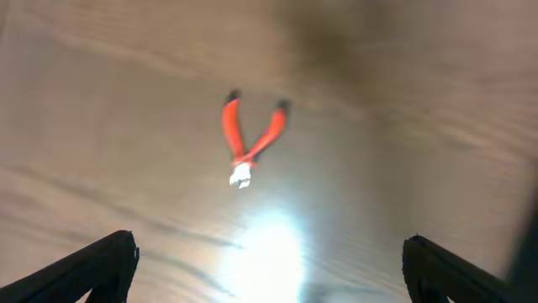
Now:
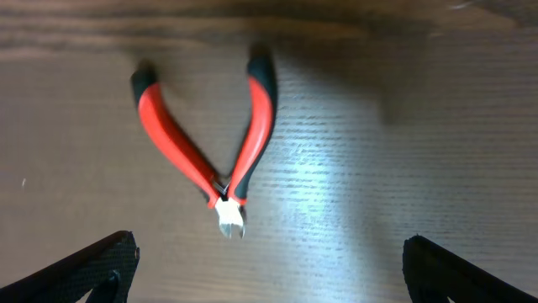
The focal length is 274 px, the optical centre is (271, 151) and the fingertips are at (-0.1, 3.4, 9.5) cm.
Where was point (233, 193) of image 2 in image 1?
[249, 158]
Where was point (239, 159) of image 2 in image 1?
[259, 141]
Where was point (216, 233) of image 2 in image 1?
[228, 183]
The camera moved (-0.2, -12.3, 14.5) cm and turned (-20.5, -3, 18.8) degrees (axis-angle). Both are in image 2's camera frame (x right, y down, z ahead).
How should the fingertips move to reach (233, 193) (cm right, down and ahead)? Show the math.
Same point in image 1: (249, 158)
Lens distortion: small
Corrected for the turn = (249, 158) rotated by (20.5, 3, -18.8) degrees = (249, 63)
Parallax in y = 63 − 193 = -130 px
Pixels from centre = 63 − 151 = -88 px
Depth = (focal length × move down − pixels from centre × move ahead) / parallax = (274 × (-12.3) − (-88) × 14.5) / (-130) = (-3370.2 − (-1276)) / (-130) = -2094.2 / (-130) = 16.1 cm
Right of the camera = (x − centre x) × depth / focal length = (233 − 271) × 16.1 / 274 = -2.2 cm
Down from the camera = (y − centre y) × depth / focal length = (193 − 151) × 16.1 / 274 = 2.5 cm
From the fingertips = (right, down, depth) − fingertips = (-2.2, 2.5, 16.1) − (-0.1, 3.4, 9.5) = (-2.1, -0.9, 6.6) cm
Between the fingers? no
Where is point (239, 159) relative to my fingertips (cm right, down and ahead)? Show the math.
Same point in image 1: (259, 141)
Lens distortion: small
Corrected for the turn = (259, 141) rotated by (20.5, 3, -18.8) degrees = (253, 41)
Parallax in y = 41 − 159 = -118 px
Pixels from centre = 41 − 151 = -110 px
Depth = (focal length × move down − pixels from centre × move ahead) / parallax = (274 × (-12.3) − (-110) × 14.5) / (-118) = (-3370.2 − (-1595)) / (-118) = -1775.2 / (-118) = 15.0 cm
Right of the camera = (x − centre x) × depth / focal length = (239 − 271) × 15.0 / 274 = -1.8 cm
Down from the camera = (y − centre y) × depth / focal length = (159 − 151) × 15.0 / 274 = 0.4 cm
From the fingertips = (right, down, depth) − fingertips = (-1.8, 0.4, 15.0) − (-0.1, 3.4, 9.5) = (-1.7, -3.0, 5.5) cm
Between the fingers? no
